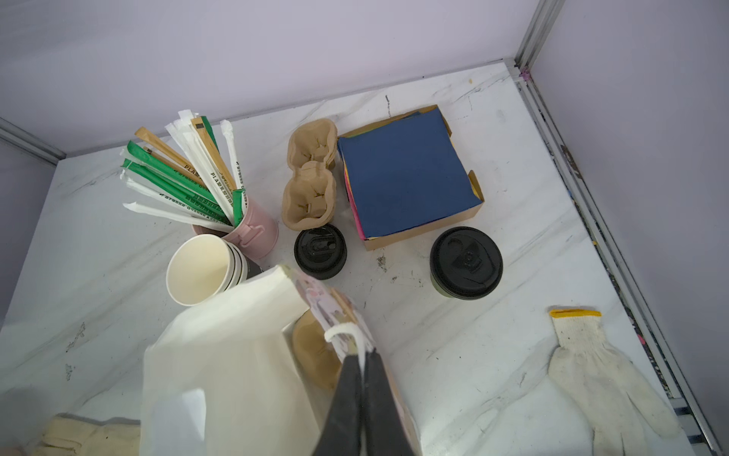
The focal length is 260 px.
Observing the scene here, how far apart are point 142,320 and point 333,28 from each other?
62.4cm

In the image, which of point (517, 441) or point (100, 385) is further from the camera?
point (100, 385)

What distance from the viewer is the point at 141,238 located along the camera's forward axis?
0.532m

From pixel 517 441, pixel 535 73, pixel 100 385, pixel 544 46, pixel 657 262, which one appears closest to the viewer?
pixel 517 441

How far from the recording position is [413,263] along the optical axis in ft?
1.465

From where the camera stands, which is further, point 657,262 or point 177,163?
point 657,262

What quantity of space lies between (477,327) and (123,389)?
0.595 meters

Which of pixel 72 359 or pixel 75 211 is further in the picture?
pixel 75 211

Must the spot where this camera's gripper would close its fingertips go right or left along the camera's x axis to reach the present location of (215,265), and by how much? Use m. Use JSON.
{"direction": "left", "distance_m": 0.220}

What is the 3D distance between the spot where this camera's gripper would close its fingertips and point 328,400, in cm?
23.5

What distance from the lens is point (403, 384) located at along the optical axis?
385 millimetres

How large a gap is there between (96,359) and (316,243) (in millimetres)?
440

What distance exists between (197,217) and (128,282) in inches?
9.90

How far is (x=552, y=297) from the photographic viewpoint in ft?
1.318

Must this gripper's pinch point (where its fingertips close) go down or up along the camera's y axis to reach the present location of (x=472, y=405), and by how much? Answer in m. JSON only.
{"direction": "down", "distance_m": 0.194}

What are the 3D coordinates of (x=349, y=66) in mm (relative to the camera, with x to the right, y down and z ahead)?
(-22, -323, 568)

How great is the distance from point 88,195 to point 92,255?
0.502ft

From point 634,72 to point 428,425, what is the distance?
57.8 cm

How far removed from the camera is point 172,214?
14.45 inches

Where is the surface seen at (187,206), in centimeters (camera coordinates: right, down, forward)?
(-26.2, -2.2, 38.8)

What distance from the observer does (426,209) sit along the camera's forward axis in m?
0.422

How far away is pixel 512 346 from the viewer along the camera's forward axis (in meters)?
0.385

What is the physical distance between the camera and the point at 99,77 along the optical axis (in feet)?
1.689

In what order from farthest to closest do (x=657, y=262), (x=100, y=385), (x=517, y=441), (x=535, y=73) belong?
(x=535, y=73), (x=100, y=385), (x=657, y=262), (x=517, y=441)

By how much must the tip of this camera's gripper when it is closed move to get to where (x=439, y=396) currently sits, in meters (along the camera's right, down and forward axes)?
(0.116, 0.187, 0.279)

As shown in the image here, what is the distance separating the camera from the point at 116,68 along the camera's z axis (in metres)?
0.504

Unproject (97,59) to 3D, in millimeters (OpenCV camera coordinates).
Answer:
(-501, -289, 486)
